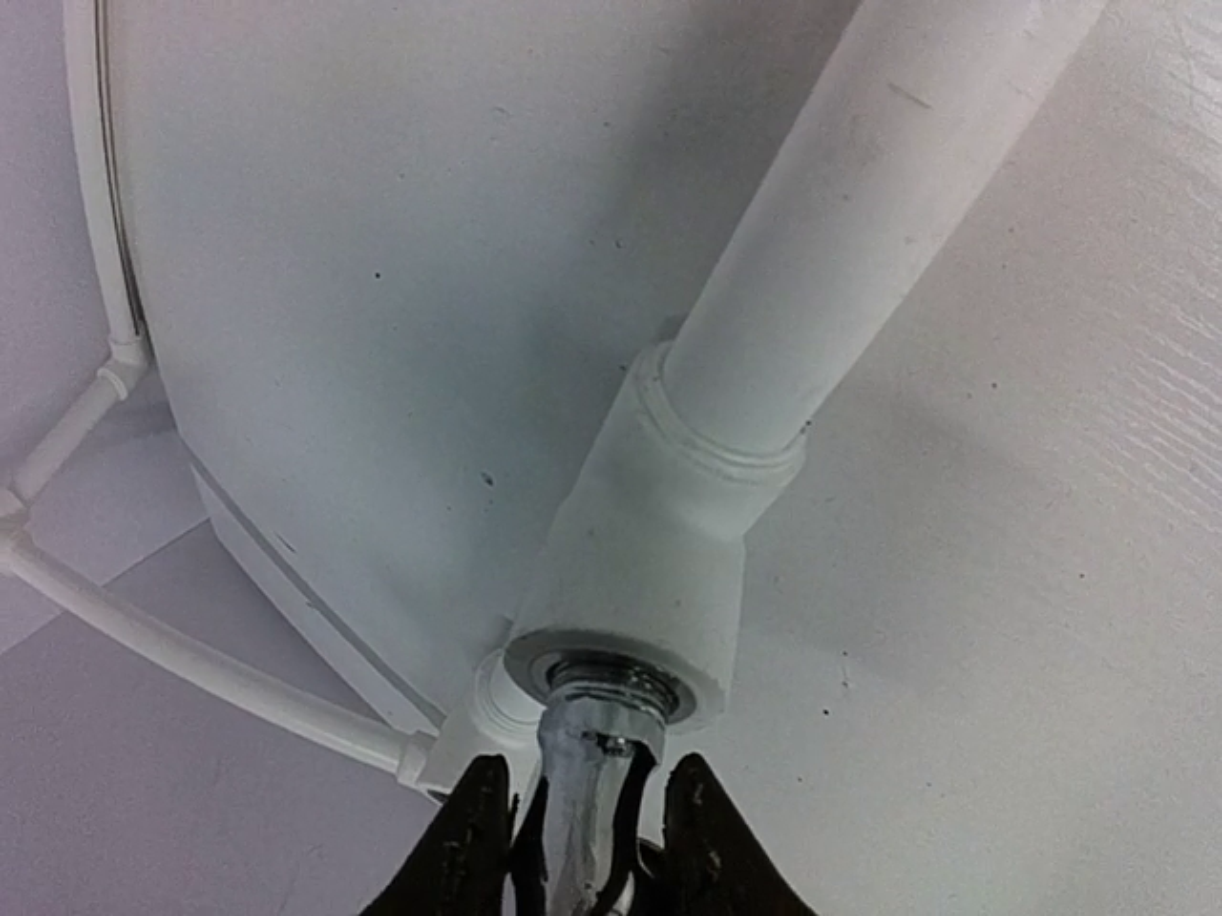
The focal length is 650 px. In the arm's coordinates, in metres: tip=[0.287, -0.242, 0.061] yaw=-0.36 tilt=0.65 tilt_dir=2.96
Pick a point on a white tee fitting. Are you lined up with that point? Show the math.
White tee fitting: pixel (638, 573)
Spot straight below the gripper: (777, 551)
Gap right in the picture ≈ -0.005 m
Gap up in the picture ≈ 0.028 m, ignoring height (the point only appears below the landing spot because of the viewpoint)
Picture right, in the arm's axes = (cos(yaw), sin(yaw)) = (cos(-0.36), sin(-0.36)) = (0.936, -0.352)
Picture up, in the arm's axes = (-sin(yaw), cos(yaw)) = (0.352, 0.936)
Move = gap right × picture right + gap up × picture up = -0.005 × (0.936, -0.352) + 0.028 × (0.352, 0.936) = (0.005, 0.028) m
Goal = tip + move = (0.287, -0.242) + (0.005, 0.028) = (0.292, -0.214) m
Distance to move = √(0.005² + 0.028²) = 0.028 m
Lined up (within 0.02 m)? 0.028 ≥ 0.02, so no
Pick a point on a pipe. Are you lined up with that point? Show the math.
Pipe: pixel (930, 86)
Spot straight below the gripper: (777, 551)
Gap right in the picture ≈ 0.020 m
Gap up in the picture ≈ 0.096 m
Picture right, in the arm's axes = (cos(yaw), sin(yaw)) = (cos(-0.36), sin(-0.36)) = (0.936, -0.352)
Picture up, in the arm's axes = (-sin(yaw), cos(yaw)) = (0.352, 0.936)
Move = gap right × picture right + gap up × picture up = 0.020 × (0.936, -0.352) + 0.096 × (0.352, 0.936) = (0.053, 0.083) m
Goal = tip + move = (0.287, -0.242) + (0.053, 0.083) = (0.340, -0.159) m
Distance to move = √(0.053² + 0.083²) = 0.098 m
Lined up (within 0.02 m)? 0.098 ≥ 0.02, so no
